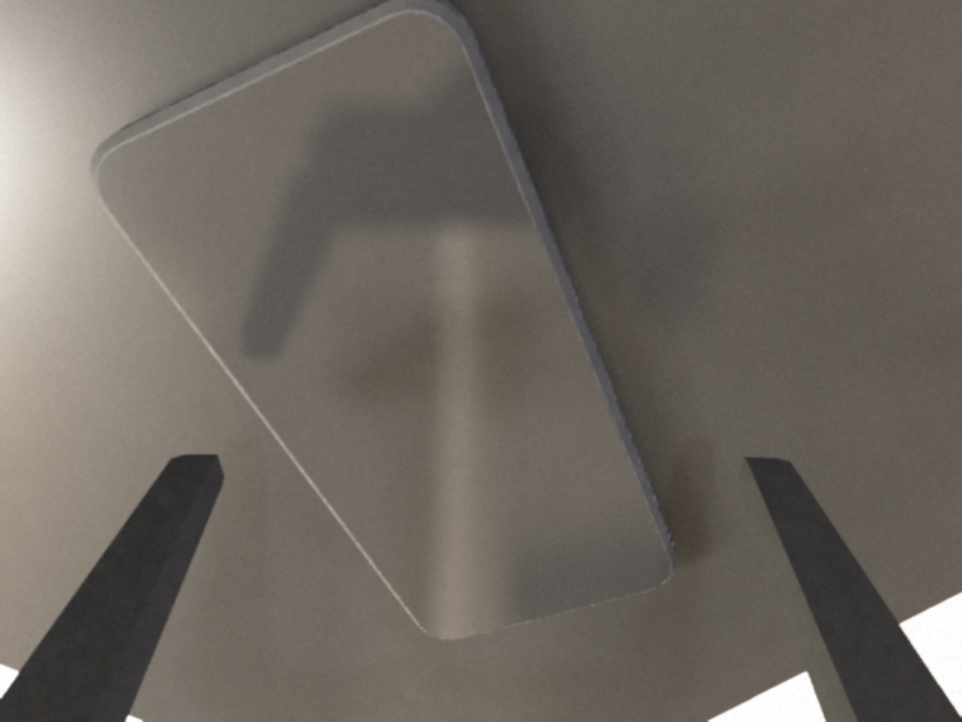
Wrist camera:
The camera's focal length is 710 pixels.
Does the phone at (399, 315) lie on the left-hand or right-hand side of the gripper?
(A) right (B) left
(B)
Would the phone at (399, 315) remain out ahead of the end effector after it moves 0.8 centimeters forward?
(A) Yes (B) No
(A)
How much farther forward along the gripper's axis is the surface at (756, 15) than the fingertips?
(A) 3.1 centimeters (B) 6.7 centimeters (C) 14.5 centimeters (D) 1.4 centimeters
(A)
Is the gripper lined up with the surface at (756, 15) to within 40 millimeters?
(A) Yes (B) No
(B)
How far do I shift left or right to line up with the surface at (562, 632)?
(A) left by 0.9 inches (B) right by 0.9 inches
(B)
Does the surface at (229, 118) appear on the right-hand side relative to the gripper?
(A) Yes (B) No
(B)
